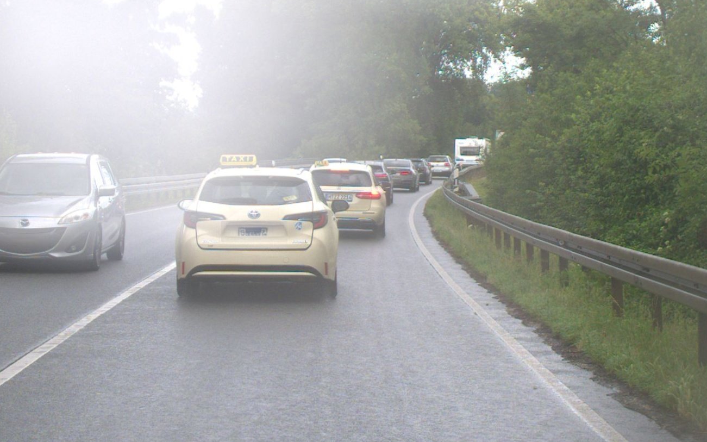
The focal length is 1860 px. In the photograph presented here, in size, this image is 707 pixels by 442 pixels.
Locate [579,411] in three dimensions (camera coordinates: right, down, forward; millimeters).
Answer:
(1405, 1178, 11644)

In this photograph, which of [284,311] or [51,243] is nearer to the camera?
[284,311]

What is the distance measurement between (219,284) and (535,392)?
7.27 metres

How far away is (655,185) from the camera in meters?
22.7

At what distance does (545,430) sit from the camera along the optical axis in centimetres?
1080

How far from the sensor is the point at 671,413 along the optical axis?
37.7 ft

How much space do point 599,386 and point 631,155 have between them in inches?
427

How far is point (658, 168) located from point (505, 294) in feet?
9.02

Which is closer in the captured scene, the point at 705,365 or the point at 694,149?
the point at 705,365

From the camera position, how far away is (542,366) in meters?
14.1

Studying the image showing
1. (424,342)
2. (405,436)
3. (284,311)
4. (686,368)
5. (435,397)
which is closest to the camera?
(405,436)

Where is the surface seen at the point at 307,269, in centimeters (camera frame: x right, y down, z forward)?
(-48, 50, 1924)

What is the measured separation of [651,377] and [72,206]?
14.4m

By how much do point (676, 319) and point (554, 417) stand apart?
4.28 meters

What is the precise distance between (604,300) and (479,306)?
5.77 feet

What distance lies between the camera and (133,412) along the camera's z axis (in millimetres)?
11394

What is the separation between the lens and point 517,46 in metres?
68.5

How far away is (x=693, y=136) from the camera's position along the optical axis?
22338mm

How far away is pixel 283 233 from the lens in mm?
19295

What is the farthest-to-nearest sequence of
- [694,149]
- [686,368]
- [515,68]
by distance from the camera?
[515,68], [694,149], [686,368]

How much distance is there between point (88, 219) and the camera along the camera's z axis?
83.8 feet

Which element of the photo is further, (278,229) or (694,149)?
(694,149)

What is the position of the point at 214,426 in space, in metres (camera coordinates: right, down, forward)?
(-0.82, 1.21, 11.04)
